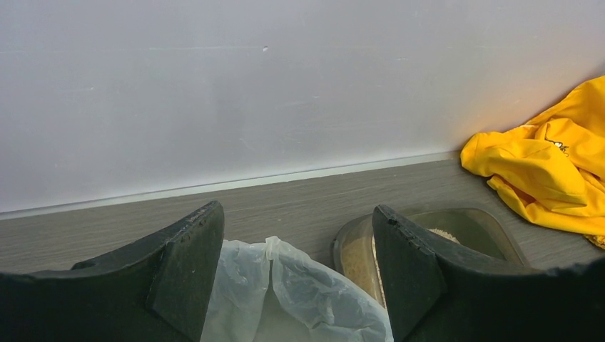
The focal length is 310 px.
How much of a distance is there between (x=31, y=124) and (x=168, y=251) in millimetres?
377

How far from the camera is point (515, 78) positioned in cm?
53.2

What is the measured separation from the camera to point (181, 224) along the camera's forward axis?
0.365ft

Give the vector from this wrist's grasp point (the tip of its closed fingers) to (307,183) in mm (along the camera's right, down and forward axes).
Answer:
(10, 0, 387)

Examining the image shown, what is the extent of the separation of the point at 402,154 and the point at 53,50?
1.817 feet

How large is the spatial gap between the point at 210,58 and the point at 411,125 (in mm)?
366

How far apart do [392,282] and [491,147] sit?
583 millimetres

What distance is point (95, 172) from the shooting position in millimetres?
425

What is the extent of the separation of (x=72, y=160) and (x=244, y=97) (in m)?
0.239

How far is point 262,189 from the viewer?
20.19 inches

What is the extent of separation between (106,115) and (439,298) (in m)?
0.404

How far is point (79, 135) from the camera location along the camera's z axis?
373 millimetres

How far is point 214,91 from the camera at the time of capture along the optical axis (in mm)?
381

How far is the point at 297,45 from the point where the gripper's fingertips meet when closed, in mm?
274

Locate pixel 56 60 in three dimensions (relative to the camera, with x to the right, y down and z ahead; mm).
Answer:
(-243, -111, 301)

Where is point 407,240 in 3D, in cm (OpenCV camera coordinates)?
(3.4, 2.2, 9.9)

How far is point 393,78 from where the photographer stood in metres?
0.452

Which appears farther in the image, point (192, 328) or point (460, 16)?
point (460, 16)

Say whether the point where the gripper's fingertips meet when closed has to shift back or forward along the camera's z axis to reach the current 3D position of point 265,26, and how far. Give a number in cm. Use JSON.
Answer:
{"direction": "forward", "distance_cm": 18.6}

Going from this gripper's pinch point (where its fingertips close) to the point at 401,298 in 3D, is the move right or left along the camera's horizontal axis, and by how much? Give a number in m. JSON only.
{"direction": "right", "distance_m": 0.037}

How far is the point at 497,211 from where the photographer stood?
56.6 cm

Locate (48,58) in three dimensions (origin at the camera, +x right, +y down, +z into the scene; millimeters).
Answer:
(-247, -112, 297)

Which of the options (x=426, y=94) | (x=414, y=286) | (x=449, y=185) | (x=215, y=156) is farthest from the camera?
(x=449, y=185)

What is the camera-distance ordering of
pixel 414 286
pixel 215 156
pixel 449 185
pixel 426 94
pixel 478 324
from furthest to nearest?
pixel 449 185 > pixel 426 94 > pixel 215 156 > pixel 414 286 > pixel 478 324

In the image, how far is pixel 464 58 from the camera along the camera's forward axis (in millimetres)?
461

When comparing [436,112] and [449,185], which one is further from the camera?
[449,185]

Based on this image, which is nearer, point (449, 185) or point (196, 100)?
point (196, 100)
